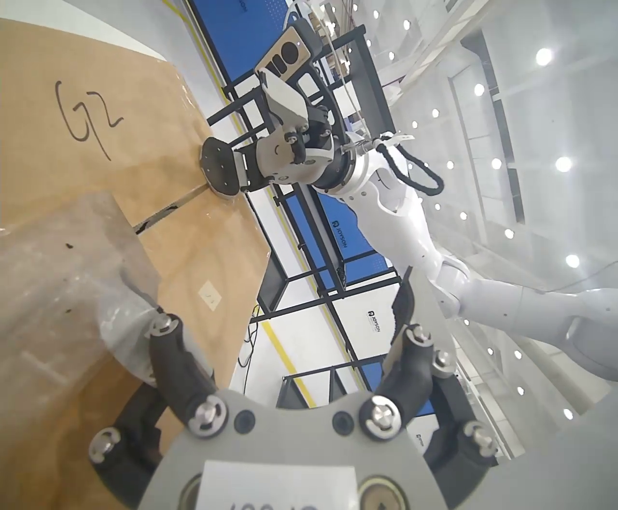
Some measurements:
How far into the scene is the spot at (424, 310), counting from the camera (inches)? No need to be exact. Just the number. 4
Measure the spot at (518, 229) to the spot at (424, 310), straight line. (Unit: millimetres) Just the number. 5813
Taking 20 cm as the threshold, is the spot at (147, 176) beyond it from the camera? no
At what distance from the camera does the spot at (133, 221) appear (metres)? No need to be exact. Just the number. 0.13
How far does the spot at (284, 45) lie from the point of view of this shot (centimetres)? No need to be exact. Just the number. 21
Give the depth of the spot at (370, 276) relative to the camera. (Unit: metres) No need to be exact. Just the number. 3.04
